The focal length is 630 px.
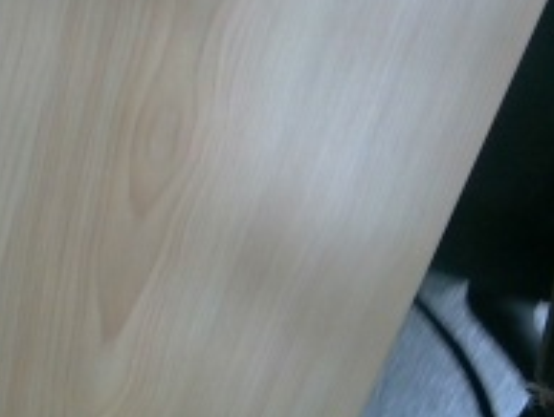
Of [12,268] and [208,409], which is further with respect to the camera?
[208,409]

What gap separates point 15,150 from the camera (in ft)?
0.76

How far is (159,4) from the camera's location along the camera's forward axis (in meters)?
0.23

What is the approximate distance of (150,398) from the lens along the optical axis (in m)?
0.27

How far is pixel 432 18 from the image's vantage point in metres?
0.25

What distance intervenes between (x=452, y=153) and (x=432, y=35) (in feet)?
0.15

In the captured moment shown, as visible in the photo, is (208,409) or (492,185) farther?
(492,185)

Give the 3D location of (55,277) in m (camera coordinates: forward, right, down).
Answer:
(0.245, -0.091, 0.028)

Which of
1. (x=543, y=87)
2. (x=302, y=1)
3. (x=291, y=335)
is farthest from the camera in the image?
(x=543, y=87)

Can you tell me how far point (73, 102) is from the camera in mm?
231

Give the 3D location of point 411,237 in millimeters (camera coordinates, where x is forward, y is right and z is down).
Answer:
(268, 55, 12)

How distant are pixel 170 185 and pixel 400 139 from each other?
0.09 meters

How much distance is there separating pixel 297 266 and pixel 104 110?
0.10 meters

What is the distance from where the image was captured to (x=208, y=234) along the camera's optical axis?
0.25 m

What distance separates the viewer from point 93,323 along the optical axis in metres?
0.25

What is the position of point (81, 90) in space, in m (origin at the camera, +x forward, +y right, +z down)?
(0.231, -0.074, -0.044)

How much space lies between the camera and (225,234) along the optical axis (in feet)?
0.83

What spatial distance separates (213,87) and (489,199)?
157 millimetres

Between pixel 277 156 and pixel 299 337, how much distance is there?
8.0 centimetres

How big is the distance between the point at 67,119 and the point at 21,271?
0.07 meters

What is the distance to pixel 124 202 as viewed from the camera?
243 millimetres

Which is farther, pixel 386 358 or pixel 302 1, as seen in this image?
pixel 386 358

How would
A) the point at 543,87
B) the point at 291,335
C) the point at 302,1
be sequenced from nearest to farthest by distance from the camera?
1. the point at 302,1
2. the point at 291,335
3. the point at 543,87
